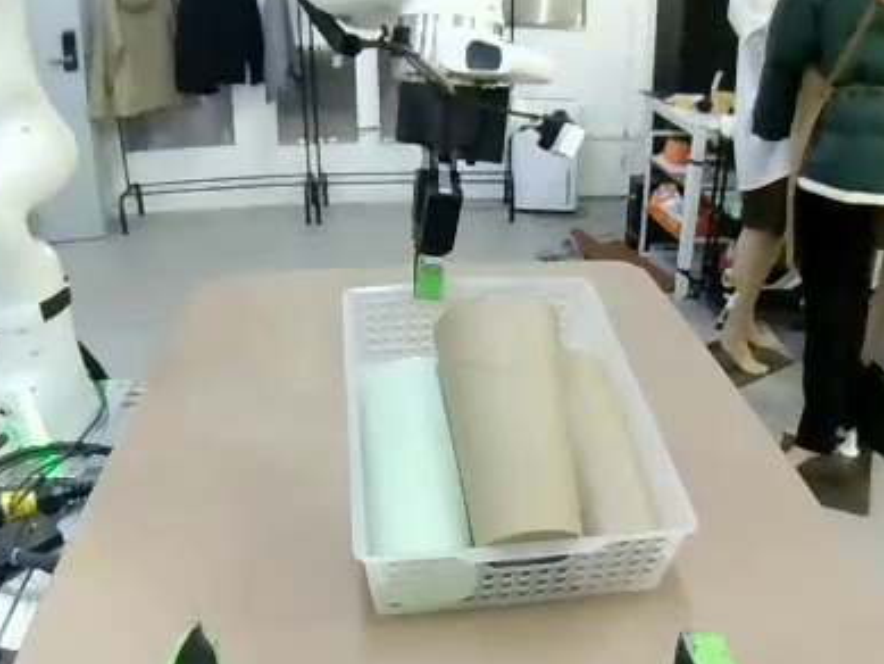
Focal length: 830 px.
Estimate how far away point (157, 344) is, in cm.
271.6
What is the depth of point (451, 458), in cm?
51.7
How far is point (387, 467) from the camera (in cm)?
52.5
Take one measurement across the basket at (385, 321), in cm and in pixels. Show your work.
True size ≈ 20.8 cm
Opposite edges: (352, 452), (655, 426)
Size in pixels = √((655 - 352)² + (452 - 426)²) = 304 px
